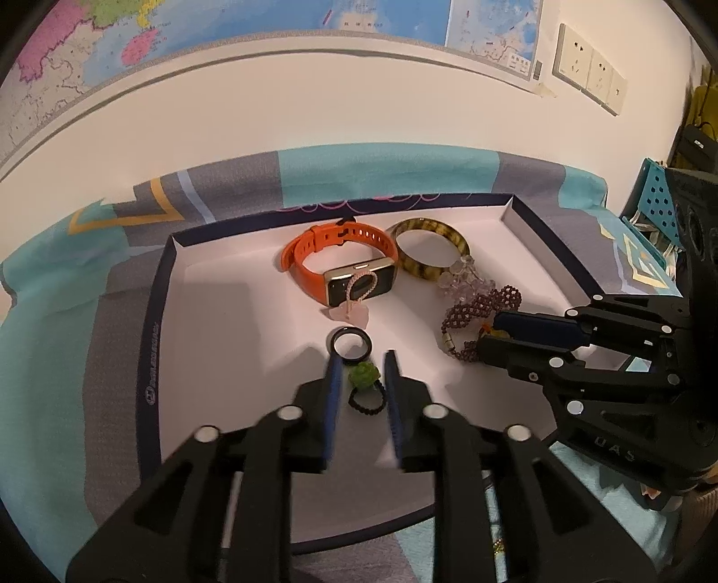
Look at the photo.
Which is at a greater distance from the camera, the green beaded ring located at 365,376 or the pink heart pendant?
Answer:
the pink heart pendant
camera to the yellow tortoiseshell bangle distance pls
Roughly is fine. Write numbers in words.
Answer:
eighteen centimetres
